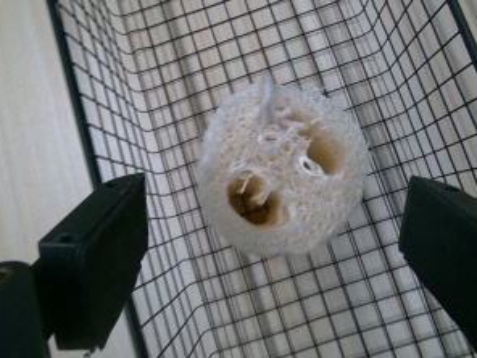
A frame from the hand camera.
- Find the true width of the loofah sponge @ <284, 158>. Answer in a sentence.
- It's about 5.7 centimetres across.
